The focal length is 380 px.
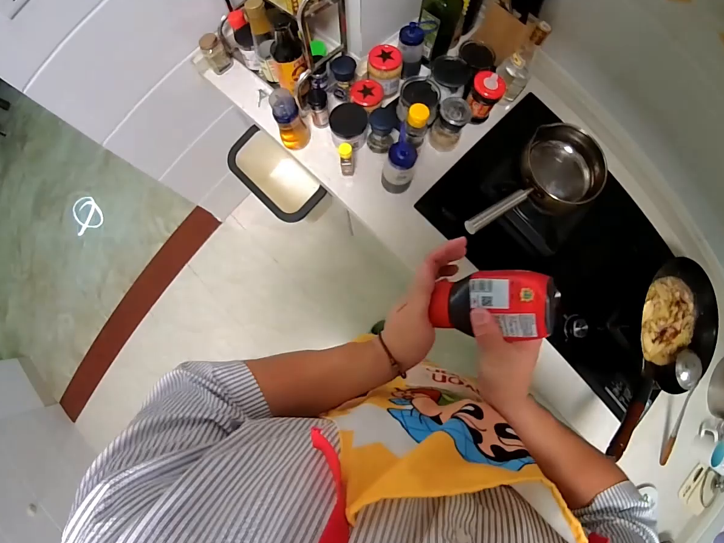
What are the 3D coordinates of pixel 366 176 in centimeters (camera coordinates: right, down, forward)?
(0.8, -19.7, 76.6)

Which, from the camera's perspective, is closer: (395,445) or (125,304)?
(395,445)

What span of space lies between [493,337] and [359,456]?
0.184 m

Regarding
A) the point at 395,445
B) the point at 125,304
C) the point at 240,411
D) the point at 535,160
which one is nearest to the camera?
the point at 395,445

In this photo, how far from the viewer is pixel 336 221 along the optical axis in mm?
1406

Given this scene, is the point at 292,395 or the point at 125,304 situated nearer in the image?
the point at 292,395

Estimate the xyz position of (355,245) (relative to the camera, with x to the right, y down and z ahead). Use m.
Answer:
(-0.024, -0.095, 1.373)

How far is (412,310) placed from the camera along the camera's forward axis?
0.393 m

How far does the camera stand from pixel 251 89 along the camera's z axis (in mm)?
798

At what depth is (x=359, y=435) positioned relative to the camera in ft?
0.988

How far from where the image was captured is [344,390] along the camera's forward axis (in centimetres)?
39.8

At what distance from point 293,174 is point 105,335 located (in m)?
1.467

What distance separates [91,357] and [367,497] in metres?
2.168

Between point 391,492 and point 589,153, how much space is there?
747mm

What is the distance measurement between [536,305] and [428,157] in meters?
0.518

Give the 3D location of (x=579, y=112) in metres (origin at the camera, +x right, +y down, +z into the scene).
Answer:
(0.527, -0.400, 0.753)

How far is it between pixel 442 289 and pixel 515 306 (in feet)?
0.276

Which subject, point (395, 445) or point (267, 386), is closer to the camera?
point (395, 445)

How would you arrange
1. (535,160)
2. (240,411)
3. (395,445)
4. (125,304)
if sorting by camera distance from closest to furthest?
(395,445), (240,411), (535,160), (125,304)

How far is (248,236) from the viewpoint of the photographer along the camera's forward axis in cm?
160.5

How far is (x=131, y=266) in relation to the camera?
64.55 inches

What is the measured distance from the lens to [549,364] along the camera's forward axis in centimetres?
71.5

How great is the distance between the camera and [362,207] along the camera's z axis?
0.784 meters
